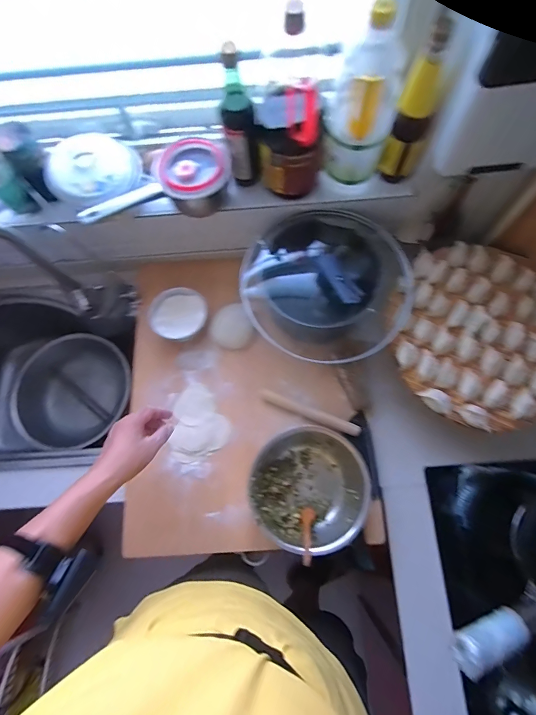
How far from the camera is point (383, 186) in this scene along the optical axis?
0.75 m

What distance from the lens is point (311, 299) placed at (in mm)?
871

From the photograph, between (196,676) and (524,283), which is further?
(524,283)

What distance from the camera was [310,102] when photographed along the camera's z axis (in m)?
0.57

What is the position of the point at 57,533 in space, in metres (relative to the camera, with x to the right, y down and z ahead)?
(-0.260, 0.218, 0.452)

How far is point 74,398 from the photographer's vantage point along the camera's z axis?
1.04 m

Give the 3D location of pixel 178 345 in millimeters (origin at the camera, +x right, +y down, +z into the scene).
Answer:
(-200, -25, 824)

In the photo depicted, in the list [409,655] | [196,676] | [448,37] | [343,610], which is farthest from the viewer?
[343,610]

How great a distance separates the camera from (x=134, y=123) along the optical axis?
0.77 meters

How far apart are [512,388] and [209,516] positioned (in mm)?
632

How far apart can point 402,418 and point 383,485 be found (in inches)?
5.88

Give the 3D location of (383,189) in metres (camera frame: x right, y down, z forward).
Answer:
(0.238, -0.344, 0.758)

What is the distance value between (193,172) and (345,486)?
26.04 inches

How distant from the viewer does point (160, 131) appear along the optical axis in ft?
2.62

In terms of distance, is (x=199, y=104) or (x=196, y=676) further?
(x=199, y=104)

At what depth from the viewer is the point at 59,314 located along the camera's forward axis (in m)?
1.14

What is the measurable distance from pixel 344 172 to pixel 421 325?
0.34 m

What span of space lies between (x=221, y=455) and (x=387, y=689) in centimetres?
81.4

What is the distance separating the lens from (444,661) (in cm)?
63.0

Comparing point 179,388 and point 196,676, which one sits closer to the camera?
point 196,676

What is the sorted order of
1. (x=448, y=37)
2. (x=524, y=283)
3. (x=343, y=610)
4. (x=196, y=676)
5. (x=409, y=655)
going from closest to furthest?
(x=196, y=676)
(x=448, y=37)
(x=409, y=655)
(x=524, y=283)
(x=343, y=610)

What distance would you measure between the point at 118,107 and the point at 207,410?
0.64m

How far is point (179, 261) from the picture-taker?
915 mm
